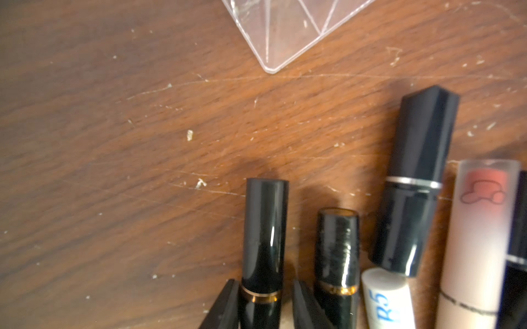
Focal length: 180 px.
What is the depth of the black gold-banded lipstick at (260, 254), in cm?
7.7
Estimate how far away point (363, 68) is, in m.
0.09
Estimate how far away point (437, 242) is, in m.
0.10
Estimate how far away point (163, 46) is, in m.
0.09
